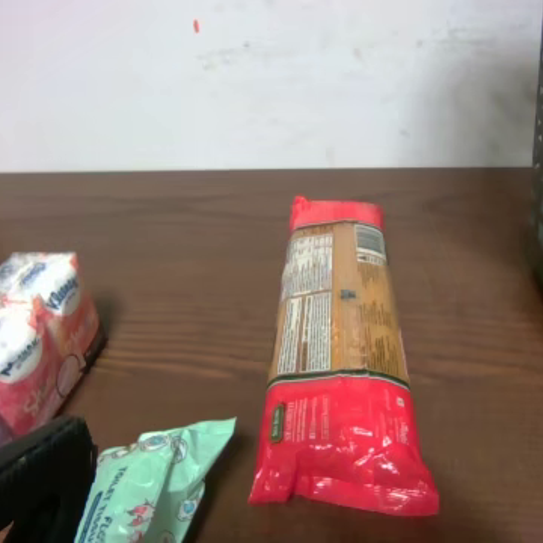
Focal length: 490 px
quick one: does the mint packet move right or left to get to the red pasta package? right
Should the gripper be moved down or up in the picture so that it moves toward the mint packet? down
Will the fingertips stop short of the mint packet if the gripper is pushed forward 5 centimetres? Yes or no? yes
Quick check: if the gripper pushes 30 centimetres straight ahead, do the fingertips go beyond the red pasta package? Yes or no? yes
